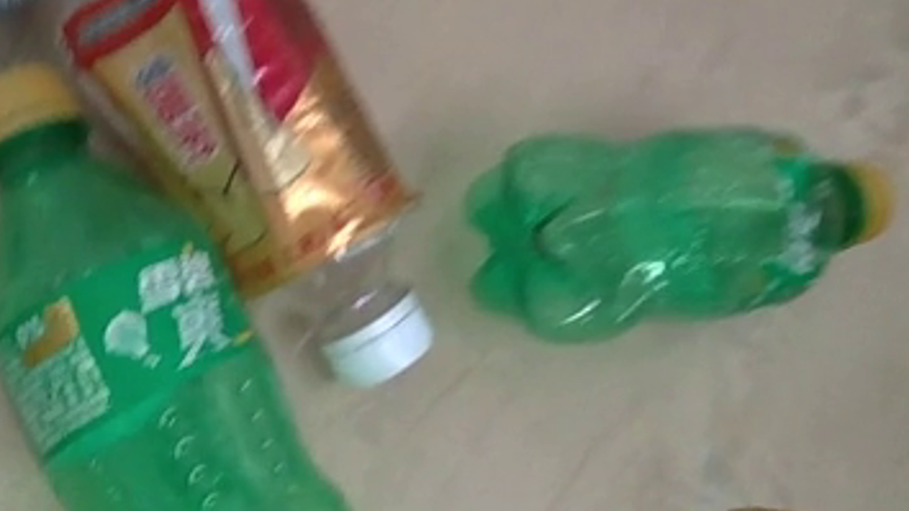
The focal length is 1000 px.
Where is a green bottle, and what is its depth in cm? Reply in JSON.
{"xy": [129, 358], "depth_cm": 22.0}
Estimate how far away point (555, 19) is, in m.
0.374
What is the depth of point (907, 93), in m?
0.422
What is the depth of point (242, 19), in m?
0.250
